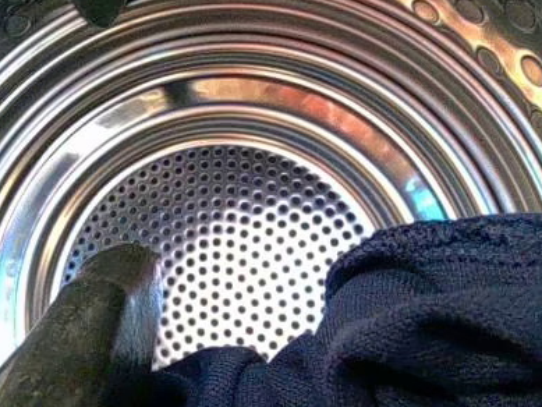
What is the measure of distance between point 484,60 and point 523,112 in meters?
0.047

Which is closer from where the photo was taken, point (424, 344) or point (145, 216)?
point (424, 344)

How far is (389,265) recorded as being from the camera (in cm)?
7.7

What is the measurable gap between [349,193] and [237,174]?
0.102 meters

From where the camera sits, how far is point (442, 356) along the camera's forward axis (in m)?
0.063

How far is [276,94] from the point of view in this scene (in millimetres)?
504

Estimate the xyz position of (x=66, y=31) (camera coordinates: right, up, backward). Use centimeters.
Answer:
(-17.1, 14.4, -45.8)

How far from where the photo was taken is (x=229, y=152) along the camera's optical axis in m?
0.523

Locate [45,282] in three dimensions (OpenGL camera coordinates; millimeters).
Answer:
(-207, -72, -493)

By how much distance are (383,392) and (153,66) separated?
1.525 ft

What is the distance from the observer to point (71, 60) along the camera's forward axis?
0.471 m

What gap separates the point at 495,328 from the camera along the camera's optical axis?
0.060 metres

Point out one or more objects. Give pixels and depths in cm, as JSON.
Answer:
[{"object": "steel drum", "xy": [237, 88], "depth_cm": 50.5}, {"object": "garment", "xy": [432, 381], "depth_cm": 6.4}]

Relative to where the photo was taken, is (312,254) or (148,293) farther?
(312,254)

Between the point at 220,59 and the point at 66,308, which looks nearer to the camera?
the point at 66,308

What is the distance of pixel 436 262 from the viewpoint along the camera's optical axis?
7.4 centimetres

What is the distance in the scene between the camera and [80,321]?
0.066 metres

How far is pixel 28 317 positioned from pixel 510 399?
0.497m
